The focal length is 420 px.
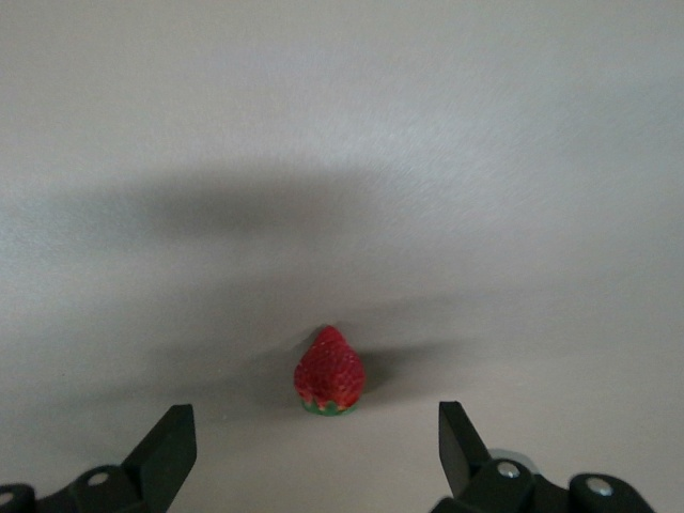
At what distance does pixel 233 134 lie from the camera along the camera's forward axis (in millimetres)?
184

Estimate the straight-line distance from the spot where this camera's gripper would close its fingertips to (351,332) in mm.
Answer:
47

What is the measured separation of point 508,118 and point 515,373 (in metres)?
0.125

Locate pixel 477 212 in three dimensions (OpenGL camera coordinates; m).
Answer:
(0.062, 0.022, -0.195)

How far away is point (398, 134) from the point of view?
0.188m

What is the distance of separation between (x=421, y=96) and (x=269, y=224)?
9.0 centimetres

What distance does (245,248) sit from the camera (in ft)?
0.630

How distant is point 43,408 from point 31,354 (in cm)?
2.8

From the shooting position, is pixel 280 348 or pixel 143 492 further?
pixel 280 348

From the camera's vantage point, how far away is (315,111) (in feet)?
0.606

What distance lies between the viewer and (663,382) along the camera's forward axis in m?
0.212

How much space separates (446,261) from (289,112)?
3.93 inches

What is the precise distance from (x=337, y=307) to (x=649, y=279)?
0.511ft

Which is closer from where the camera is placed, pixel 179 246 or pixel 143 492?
pixel 143 492

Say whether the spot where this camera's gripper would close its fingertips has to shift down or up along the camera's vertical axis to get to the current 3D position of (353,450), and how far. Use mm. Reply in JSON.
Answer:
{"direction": "down", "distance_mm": 39}

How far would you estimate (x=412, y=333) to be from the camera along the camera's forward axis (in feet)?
0.665

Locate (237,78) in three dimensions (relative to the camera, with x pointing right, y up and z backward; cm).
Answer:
(-4.7, 7.9, -18.1)

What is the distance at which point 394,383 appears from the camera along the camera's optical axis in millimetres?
207

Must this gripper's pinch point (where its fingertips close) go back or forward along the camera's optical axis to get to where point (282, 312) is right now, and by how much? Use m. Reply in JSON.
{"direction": "forward", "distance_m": 0.034}

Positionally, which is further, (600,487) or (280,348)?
(280,348)

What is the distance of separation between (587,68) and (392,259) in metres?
0.124

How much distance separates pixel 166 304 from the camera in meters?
0.194

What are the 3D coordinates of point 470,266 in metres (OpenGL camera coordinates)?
(0.061, -0.004, -0.199)

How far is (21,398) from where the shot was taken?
19.8 cm

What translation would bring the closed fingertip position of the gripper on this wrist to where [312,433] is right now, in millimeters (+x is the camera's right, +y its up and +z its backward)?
(-5, -29, -44)
